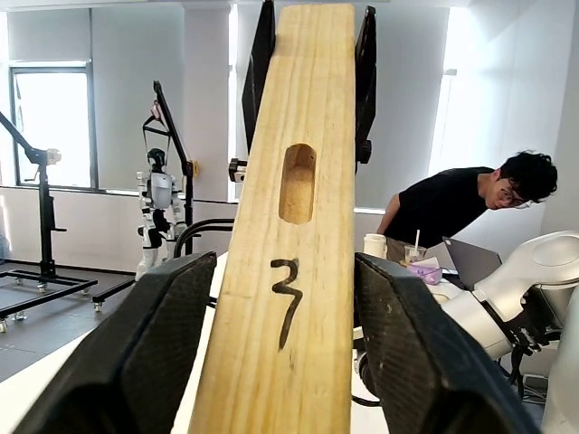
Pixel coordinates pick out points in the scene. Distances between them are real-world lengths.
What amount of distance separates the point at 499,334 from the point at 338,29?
0.327 m

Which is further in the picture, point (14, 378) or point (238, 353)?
point (14, 378)

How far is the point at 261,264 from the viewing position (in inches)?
3.35

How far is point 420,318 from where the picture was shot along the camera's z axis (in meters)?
0.060

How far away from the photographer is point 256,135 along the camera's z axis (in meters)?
0.110

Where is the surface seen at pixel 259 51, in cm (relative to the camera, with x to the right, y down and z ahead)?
(-1.4, -8.7, 12.9)

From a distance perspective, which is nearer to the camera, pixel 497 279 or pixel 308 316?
pixel 308 316

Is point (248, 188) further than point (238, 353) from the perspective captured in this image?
Yes

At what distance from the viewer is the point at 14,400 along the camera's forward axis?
406 millimetres

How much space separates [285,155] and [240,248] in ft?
0.137

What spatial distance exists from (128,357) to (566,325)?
0.328 m

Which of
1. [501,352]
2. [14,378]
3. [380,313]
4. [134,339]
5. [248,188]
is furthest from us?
[14,378]

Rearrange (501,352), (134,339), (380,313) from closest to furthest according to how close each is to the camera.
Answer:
(134,339) < (380,313) < (501,352)

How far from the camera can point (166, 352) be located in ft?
0.215

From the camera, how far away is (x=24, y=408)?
39.5cm

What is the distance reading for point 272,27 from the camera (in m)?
0.127

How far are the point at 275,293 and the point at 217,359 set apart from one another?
0.023 meters

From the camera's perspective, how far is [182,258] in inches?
3.52

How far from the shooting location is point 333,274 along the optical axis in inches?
3.26

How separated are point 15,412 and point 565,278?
70.2 centimetres

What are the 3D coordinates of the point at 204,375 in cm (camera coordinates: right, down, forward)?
(-2.2, 3.6, 7.2)

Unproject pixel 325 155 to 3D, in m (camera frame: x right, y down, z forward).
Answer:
(0.014, -0.031, 0.104)
